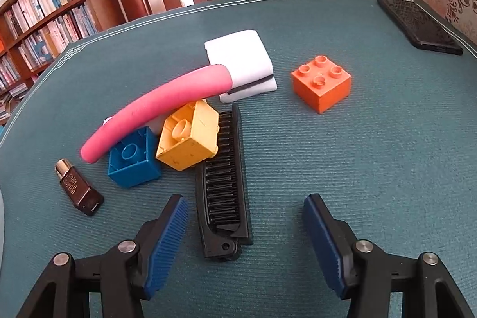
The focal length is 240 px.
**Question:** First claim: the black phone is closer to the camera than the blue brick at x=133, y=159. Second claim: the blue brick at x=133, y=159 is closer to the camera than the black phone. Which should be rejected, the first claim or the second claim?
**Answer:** the first claim

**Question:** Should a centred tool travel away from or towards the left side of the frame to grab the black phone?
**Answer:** away from

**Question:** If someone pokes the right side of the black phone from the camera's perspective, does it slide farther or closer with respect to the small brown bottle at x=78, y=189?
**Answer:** closer

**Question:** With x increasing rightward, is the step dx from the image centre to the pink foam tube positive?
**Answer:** no

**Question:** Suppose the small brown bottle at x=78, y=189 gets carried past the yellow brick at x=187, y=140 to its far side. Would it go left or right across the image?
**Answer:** right

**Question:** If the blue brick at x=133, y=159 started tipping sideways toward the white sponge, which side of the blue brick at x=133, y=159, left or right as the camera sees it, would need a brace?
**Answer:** right

